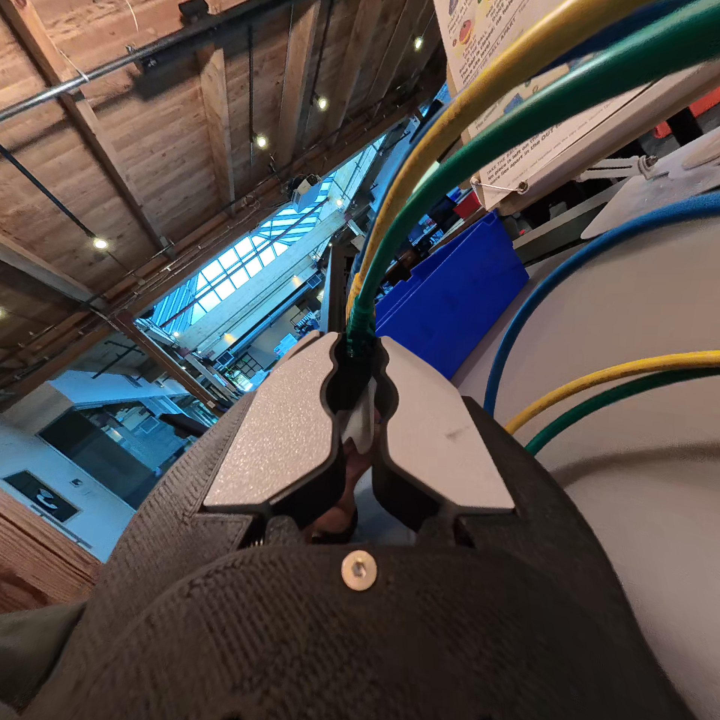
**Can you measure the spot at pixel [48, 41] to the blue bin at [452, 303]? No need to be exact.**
3.1 meters

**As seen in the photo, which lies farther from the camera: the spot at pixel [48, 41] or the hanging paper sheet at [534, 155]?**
The spot at pixel [48, 41]

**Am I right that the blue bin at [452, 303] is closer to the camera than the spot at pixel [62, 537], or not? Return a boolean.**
True

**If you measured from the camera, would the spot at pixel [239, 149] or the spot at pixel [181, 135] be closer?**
The spot at pixel [181, 135]

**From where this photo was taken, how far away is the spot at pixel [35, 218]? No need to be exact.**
3.0 meters

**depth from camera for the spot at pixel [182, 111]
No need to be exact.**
3.2 meters

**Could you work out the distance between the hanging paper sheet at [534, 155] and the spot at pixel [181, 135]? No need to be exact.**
4.6 meters

